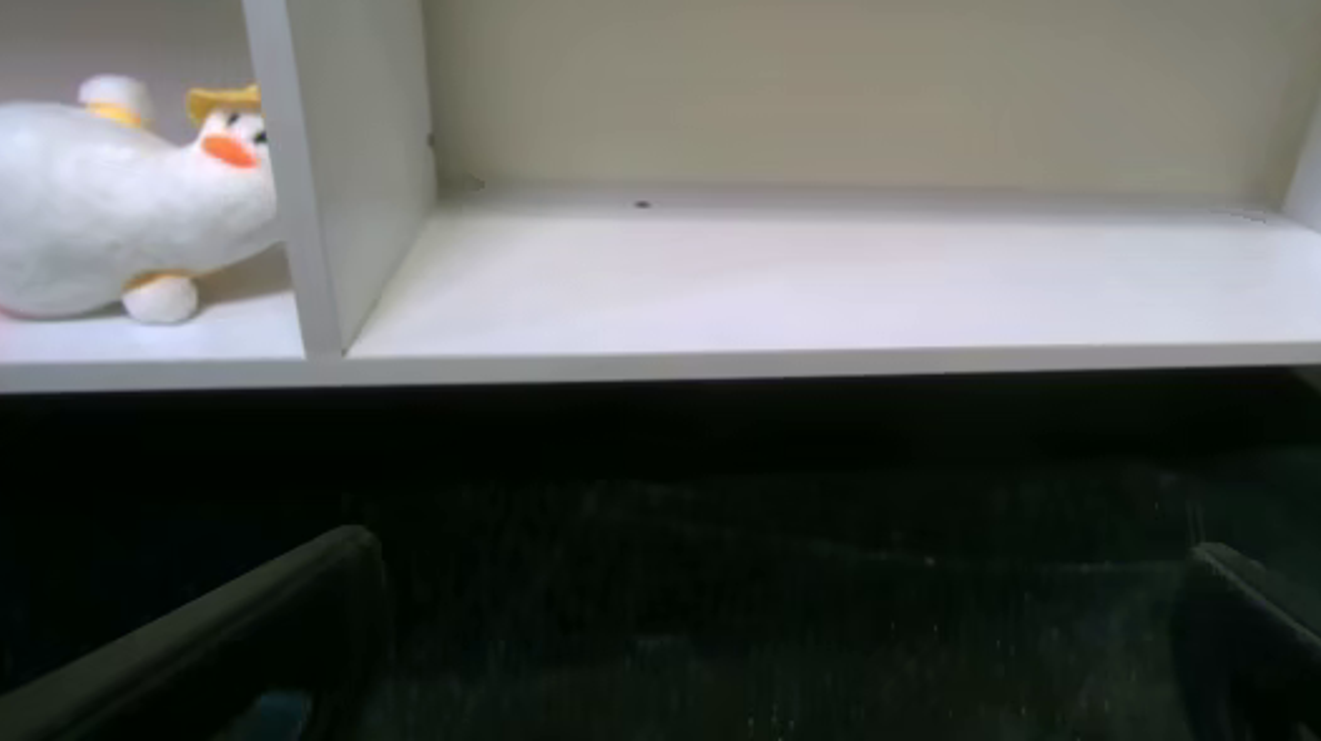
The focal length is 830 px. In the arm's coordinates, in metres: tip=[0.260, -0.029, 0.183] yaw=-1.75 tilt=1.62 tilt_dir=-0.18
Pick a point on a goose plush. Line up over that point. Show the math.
Goose plush: pixel (106, 214)
Spot straight below the gripper: below the image
Error right in the image ~ -0.233 m
Error up in the image ~ 0.183 m
Image right, in the arm's axes = (cos(yaw), sin(yaw)) = (cos(-1.75), sin(-1.75)) = (-0.178, -0.984)
Image up, in the arm's axes = (-sin(yaw), cos(yaw)) = (0.984, -0.178)
Move = error right * image right + error up * image up = -0.233 * (-0.178, -0.984) + 0.183 * (0.984, -0.178) = (0.222, 0.197) m
Target = tip + move = (0.260, -0.029) + (0.222, 0.197) = (0.482, 0.168) m
Distance to move = sqrt(0.222**2 + 0.197**2) = 0.297 m
Lined up before moving (within 0.02 m)? 0.297 >= 0.02, so no
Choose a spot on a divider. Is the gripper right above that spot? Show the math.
Divider: pixel (320, 89)
Spot straight below the gripper: below the image
Error right in the image ~ -0.158 m
Error up in the image ~ 0.197 m
Image right, in the arm's axes = (cos(yaw), sin(yaw)) = (cos(-1.75), sin(-1.75)) = (-0.178, -0.984)
Image up, in the arm's axes = (-sin(yaw), cos(yaw)) = (0.984, -0.178)
Move = error right * image right + error up * image up = -0.158 * (-0.178, -0.984) + 0.197 * (0.984, -0.178) = (0.222, 0.120) m
Target = tip + move = (0.260, -0.029) + (0.222, 0.120) = (0.482, 0.091) m
Distance to move = sqrt(0.222**2 + 0.120**2) = 0.252 m
Lined up (within 0.02 m)? 0.252 >= 0.02, so no
